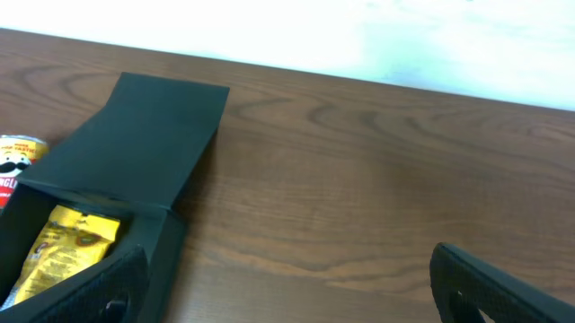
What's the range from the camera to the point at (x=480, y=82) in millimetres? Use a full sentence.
The point at (x=480, y=82) sits 512 millimeters from the camera.
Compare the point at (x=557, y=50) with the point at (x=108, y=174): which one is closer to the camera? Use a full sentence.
Of the point at (x=557, y=50) and the point at (x=108, y=174), the one in front from the camera's view is the point at (x=108, y=174).
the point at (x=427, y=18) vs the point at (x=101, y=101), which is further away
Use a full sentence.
When the point at (x=427, y=18) and the point at (x=101, y=101) are compared by camera distance, the farther is the point at (x=101, y=101).
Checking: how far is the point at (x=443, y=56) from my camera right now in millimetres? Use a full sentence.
The point at (x=443, y=56) has a depth from the camera of 480 millimeters.
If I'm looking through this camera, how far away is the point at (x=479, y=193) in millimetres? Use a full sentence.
The estimated depth of the point at (x=479, y=193) from the camera is 447 millimeters.
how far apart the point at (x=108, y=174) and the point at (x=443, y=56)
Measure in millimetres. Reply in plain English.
Straight-line distance, the point at (x=108, y=174) to the point at (x=443, y=56): 538 millimeters.
